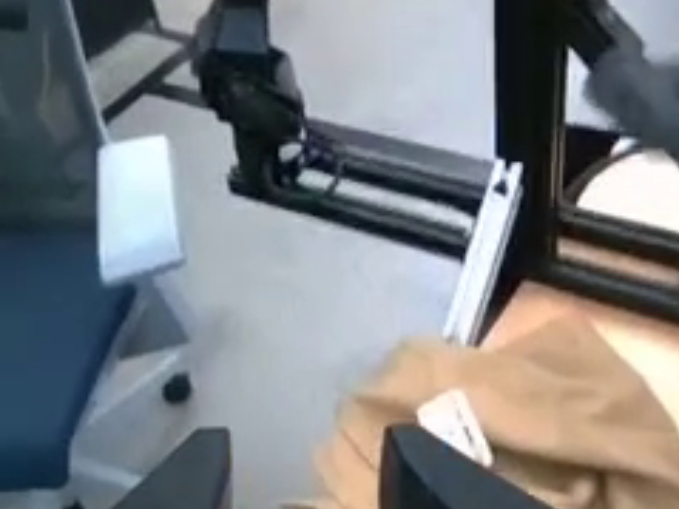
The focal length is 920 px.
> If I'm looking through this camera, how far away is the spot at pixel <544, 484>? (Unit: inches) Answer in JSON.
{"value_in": 22.2}
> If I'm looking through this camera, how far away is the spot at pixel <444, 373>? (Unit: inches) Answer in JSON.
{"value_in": 24.9}
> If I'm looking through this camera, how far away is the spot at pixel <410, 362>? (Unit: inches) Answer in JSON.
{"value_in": 25.7}
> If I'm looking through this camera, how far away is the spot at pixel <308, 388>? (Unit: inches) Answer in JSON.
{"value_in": 71.1}
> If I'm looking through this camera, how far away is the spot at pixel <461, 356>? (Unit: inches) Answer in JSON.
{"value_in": 25.2}
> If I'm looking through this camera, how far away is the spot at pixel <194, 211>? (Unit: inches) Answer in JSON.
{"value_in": 90.7}
